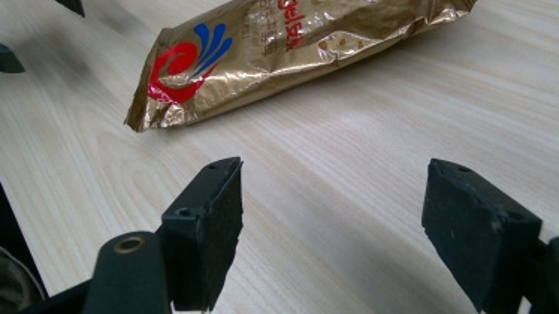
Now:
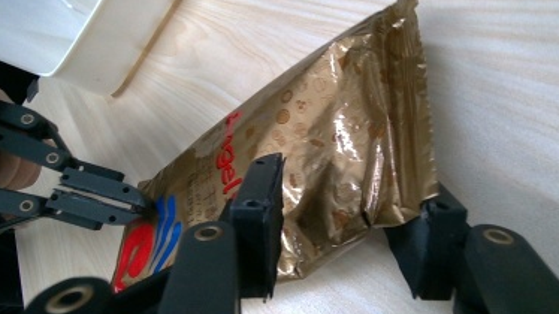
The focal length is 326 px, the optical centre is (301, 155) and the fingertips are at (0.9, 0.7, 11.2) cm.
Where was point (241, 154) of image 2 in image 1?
[305, 1]
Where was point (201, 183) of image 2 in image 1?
[259, 16]
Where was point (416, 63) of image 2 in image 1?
out of view
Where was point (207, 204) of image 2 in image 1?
[264, 29]
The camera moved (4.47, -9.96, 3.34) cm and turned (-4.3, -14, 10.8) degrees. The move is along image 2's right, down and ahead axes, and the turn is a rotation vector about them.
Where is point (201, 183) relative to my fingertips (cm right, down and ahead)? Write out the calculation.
In image 1: (259, 16)
Lens distortion: small
Without the rotation = (259, 16) rotated by (4.3, 14, -10.8) degrees = (310, -9)
Parallax in y = -9 − 183 = -192 px
Pixels from centre = -9 − 155 = -164 px
Depth = (focal length × move down − pixels from centre × move ahead) / parallax = (326 × (-9.96) − (-164) × 3.34) / (-192) = (-3246.96 − (-547.76)) / (-192) = -2699.2 / (-192) = 14.1 cm
Right of the camera = (x − centre x) × depth / focal length = (201 − 301) × 14.1 / 326 = -4.3 cm
Down from the camera = (y − centre y) × depth / focal length = (183 − 155) × 14.1 / 326 = 1.2 cm
Offset = (right, down, depth) − fingertips = (-4.3, 1.2, 14.1) − (0.9, 0.7, 11.2) = (-5.2, 0.5, 2.9) cm
If I closed now, would that point be between the fingertips? no
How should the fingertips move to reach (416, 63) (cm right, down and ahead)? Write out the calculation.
In image 1: out of view, so can't triangulate
Estimated depth ≈ 8.5 cm
Right of the camera = (x − centre x) × depth / focal length = (416 − 301) × 8.5 / 326 = 3.0 cm
Down from the camera = (y − centre y) × depth / focal length = (63 − 155) × 8.5 / 326 = -2.4 cm
Offset = (right, down, depth) − fingertips = (3.0, -2.4, 8.5) − (0.9, 0.7, 11.2) = (2.1, -3.1, -2.7) cm
If I closed now, would that point be between the fingertips? no
